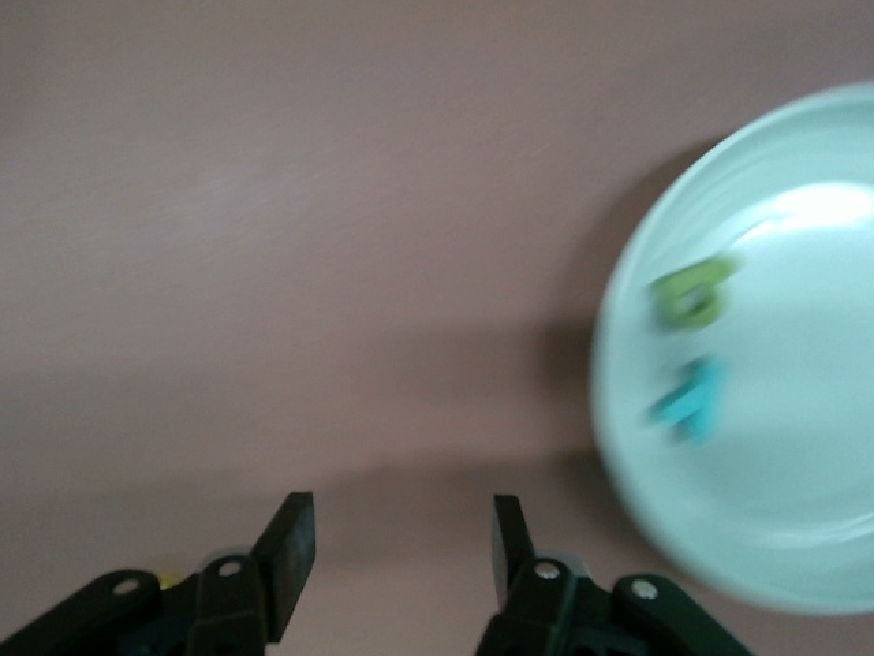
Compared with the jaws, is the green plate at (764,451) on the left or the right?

right

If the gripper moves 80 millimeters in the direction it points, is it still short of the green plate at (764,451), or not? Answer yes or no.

no

